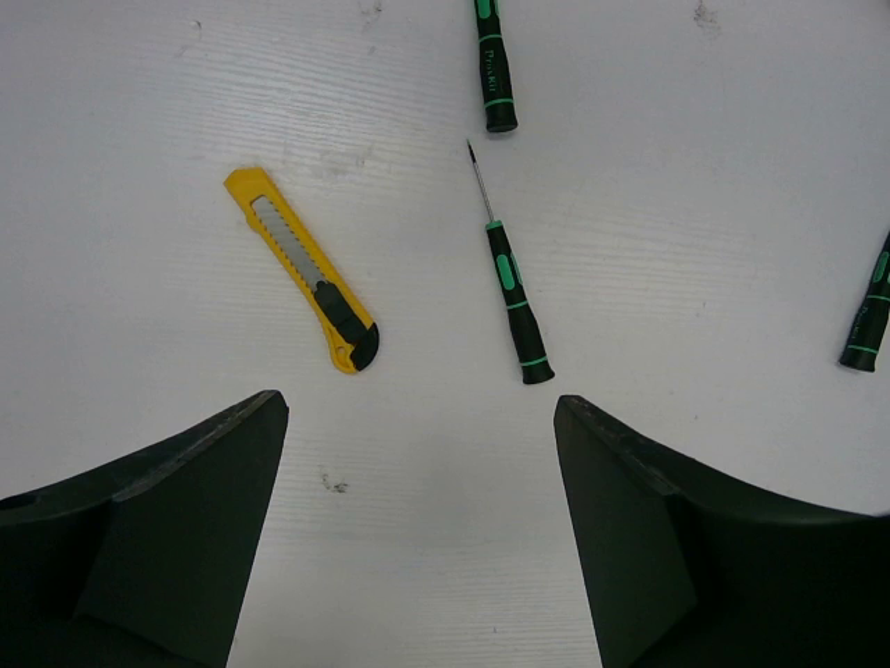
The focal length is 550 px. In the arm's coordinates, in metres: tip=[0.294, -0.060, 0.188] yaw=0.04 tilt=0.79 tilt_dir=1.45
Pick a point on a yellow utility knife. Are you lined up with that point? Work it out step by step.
Yellow utility knife: pixel (351, 330)
Where the gripper would land if it went straight down: (382, 342)
Gap right in the picture ≈ -0.019 m
Gap up in the picture ≈ 0.008 m
Picture right, in the arm's axes = (cos(yaw), sin(yaw)) = (cos(0.04), sin(0.04)) = (0.999, 0.040)
Picture up, in the arm's axes = (-sin(yaw), cos(yaw)) = (-0.040, 0.999)
Move = gap right × picture right + gap up × picture up = -0.019 × (0.999, 0.040) + 0.008 × (-0.040, 0.999) = (-0.019, 0.007) m
New position = tip + move = (0.294, -0.060) + (-0.019, 0.007) = (0.275, -0.053) m
Distance to move = √((-0.019)² + 0.007²) = 0.02025 m
Lined up (within 0.02 m)? 0.02025 ≥ 0.02, so no
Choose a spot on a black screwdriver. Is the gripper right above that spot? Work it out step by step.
Black screwdriver: pixel (864, 344)
Where the gripper would land if it went straight down: (382, 342)
Gap right in the picture ≈ 0.310 m
Gap up in the picture ≈ -0.002 m
Picture right, in the arm's axes = (cos(yaw), sin(yaw)) = (cos(0.04), sin(0.04)) = (0.999, 0.040)
Picture up, in the arm's axes = (-sin(yaw), cos(yaw)) = (-0.040, 0.999)
Move = gap right × picture right + gap up × picture up = 0.310 × (0.999, 0.040) + (-0.002) × (-0.040, 0.999) = (0.310, 0.010) m
New position = tip + move = (0.294, -0.060) + (0.310, 0.010) = (0.604, -0.050) m
Distance to move = √(0.310² + 0.010²) = 0.310 m
Lined up (within 0.02 m)? 0.310 ≥ 0.02, so no
